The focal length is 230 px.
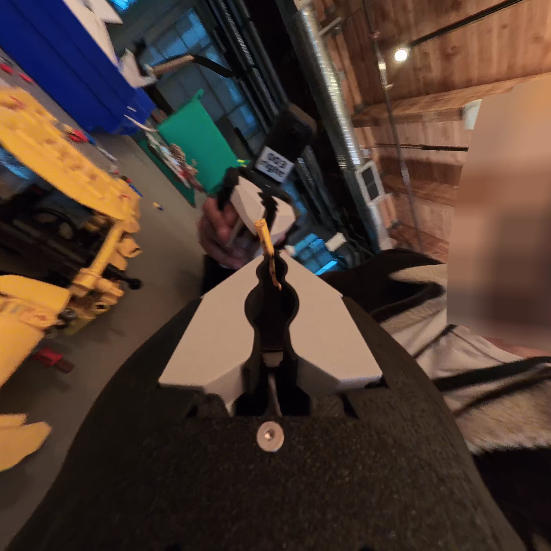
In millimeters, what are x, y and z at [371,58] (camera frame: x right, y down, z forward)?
(1325, -3000, 3190)

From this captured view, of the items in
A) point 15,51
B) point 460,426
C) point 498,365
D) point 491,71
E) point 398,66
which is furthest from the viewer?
point 398,66

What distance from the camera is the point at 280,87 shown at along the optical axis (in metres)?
4.681

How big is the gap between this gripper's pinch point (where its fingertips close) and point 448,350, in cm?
29.7

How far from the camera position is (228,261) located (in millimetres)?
279

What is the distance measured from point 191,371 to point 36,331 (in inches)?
2.71

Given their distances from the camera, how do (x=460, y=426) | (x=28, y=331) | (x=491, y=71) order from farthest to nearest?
(x=491, y=71)
(x=460, y=426)
(x=28, y=331)

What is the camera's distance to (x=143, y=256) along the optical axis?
273 millimetres

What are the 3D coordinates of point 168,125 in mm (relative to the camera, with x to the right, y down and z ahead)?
(-542, -760, 1172)

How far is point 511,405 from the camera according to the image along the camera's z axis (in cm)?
22.9

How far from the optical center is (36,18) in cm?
28.8

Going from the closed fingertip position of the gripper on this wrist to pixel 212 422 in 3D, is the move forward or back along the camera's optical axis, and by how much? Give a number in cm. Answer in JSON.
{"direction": "back", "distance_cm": 10.1}

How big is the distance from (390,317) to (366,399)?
324 mm

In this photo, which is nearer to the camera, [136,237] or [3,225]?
[3,225]

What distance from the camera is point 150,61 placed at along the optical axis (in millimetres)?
4898

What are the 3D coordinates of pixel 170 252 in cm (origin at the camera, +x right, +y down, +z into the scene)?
(-15.9, -3.5, 34.9)

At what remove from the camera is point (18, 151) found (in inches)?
3.99

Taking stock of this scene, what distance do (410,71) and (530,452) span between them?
4.040 metres

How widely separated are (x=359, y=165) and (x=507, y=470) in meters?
4.226

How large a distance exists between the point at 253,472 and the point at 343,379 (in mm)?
32

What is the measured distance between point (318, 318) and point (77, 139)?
0.409 metres

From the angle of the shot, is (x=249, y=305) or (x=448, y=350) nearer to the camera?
(x=249, y=305)

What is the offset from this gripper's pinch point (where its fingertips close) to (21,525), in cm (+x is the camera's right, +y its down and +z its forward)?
(-9.1, 10.5, -6.9)

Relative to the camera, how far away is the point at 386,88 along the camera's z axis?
8.588ft

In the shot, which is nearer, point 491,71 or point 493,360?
point 493,360

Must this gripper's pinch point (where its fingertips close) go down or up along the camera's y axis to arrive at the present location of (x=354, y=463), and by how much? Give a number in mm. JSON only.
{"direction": "down", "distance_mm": 52}

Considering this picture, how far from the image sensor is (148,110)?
51.2 cm
